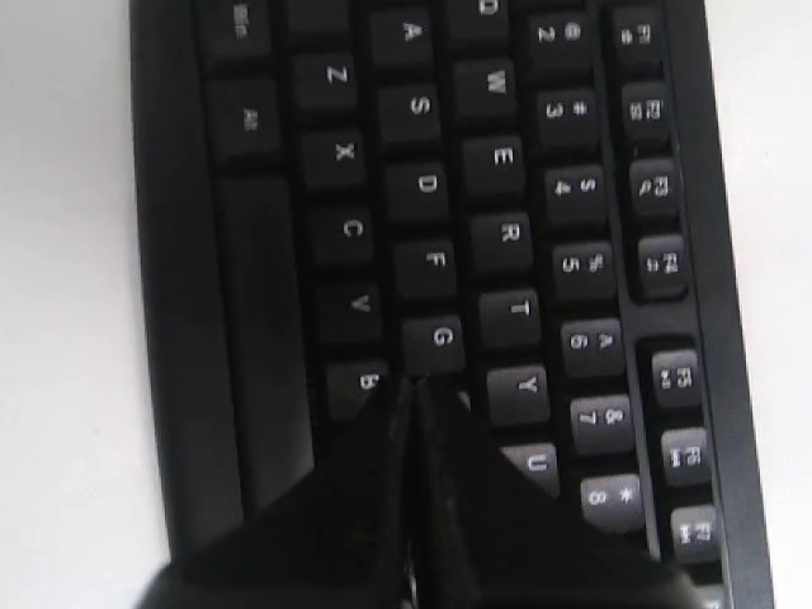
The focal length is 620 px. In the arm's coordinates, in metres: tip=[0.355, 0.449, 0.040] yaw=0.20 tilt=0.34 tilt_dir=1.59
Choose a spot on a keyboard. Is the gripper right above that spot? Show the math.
Keyboard: pixel (470, 190)
Going straight down, the gripper lands at: (401, 417)
Error right in the picture ≈ 0.015 m
Error up in the picture ≈ 0.054 m
Picture right, in the arm's axes = (cos(yaw), sin(yaw)) = (cos(0.20), sin(0.20)) = (0.980, 0.199)
Picture up, in the arm's axes = (-sin(yaw), cos(yaw)) = (-0.199, 0.980)
Move = error right * picture right + error up * picture up = 0.015 * (0.980, 0.199) + 0.054 * (-0.199, 0.980) = (0.004, 0.056) m
New position = tip + move = (0.355, 0.449) + (0.004, 0.056) = (0.359, 0.505) m
Length of the move = sqrt(0.004^2 + 0.056^2) = 0.056 m
Lined up (within 0.02 m)? 0.056 >= 0.02, so no
